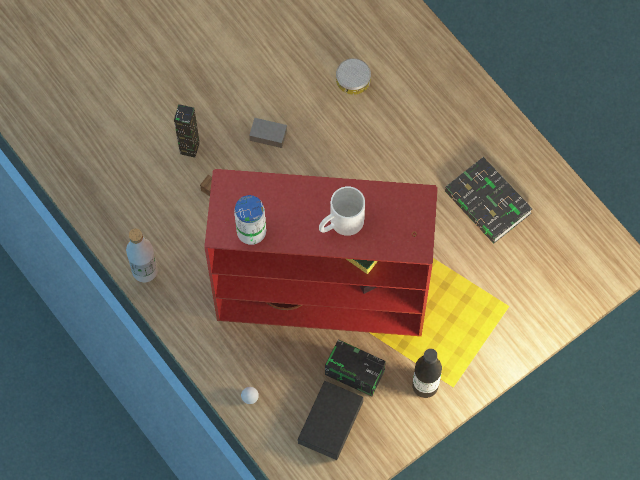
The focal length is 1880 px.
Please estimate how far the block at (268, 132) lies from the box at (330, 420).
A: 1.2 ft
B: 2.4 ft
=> B: 2.4 ft
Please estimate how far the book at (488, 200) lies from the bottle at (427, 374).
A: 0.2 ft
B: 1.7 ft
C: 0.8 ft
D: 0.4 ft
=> B: 1.7 ft
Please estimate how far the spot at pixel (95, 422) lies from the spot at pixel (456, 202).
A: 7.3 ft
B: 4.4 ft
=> B: 4.4 ft
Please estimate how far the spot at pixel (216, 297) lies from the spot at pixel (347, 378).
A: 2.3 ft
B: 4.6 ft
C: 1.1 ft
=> C: 1.1 ft
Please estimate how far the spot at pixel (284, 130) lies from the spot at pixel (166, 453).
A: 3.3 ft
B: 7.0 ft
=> A: 3.3 ft
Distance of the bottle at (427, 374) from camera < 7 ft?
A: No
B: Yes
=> A: No
